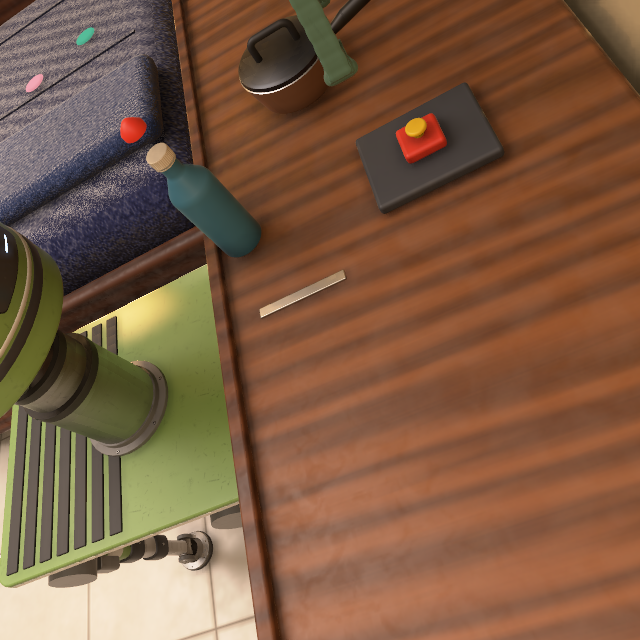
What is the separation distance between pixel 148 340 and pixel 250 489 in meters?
0.666

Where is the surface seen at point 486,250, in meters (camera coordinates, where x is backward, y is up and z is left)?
(-0.716, 0.081, -0.195)

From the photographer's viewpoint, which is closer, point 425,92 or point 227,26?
point 425,92

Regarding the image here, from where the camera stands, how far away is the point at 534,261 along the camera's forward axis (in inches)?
26.87

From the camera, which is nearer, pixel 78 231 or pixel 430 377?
pixel 430 377

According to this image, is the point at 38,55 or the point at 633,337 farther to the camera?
the point at 38,55

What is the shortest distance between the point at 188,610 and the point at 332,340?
111.9 centimetres

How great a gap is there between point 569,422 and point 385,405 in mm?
193

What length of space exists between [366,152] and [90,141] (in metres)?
0.884

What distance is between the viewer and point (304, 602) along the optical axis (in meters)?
0.631

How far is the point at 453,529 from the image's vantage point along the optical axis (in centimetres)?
59.8

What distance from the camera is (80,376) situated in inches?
40.80

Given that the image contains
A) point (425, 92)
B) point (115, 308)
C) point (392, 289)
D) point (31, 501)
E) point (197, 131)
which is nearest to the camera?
point (392, 289)

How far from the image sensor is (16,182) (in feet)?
5.007

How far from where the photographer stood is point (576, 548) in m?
0.545

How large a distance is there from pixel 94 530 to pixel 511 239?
90.0cm

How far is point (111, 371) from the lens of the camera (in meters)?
1.089

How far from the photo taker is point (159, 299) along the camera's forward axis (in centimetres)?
132.4

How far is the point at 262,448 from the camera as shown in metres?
0.734

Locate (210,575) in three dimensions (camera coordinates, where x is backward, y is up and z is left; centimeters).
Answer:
(-156.3, -65.4, 28.0)

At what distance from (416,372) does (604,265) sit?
229mm

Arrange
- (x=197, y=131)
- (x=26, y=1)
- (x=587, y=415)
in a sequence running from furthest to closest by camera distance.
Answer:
(x=26, y=1)
(x=197, y=131)
(x=587, y=415)

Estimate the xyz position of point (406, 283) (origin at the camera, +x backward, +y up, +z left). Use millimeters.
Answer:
(-745, 44, -105)
